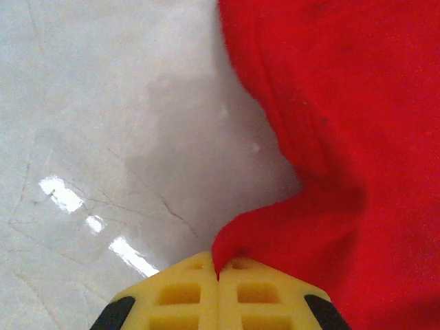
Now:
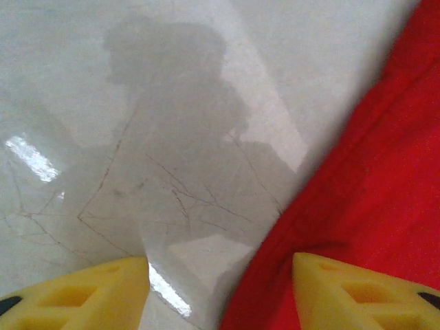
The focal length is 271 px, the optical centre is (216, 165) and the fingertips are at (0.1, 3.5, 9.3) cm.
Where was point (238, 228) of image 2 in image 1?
[135, 221]
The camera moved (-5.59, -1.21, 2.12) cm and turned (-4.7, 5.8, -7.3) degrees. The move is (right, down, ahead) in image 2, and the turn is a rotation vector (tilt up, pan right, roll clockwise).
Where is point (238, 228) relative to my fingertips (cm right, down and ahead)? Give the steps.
Match in image 1: (135, 221)
Lens distortion: small
Without the rotation = (135, 221) rotated by (4.7, -5.8, 7.3) degrees = (100, 187)
Parallax in x = 100 − 238 = -138 px
Pixels from centre = 100 − 216 = -116 px
Depth = (focal length × move right − pixels from centre × move ahead) / parallax = (271 × (-5.59) − (-116) × 2.12) / (-138) = (-1514.89 − (-245.92)) / (-138) = -1268.97 / (-138) = 9.2 cm
Right of the camera = (x − centre x) × depth / focal length = (238 − 216) × 9.2 / 271 = 0.7 cm
Down from the camera = (y − centre y) × depth / focal length = (228 − 165) × 9.2 / 271 = 2.1 cm
From the fingertips = (right, down, depth) − fingertips = (0.7, 2.1, 9.2) − (0.1, 3.5, 9.3) = (0.6, -1.4, -0.1) cm
Would the fingertips close on that exact spot? maybe
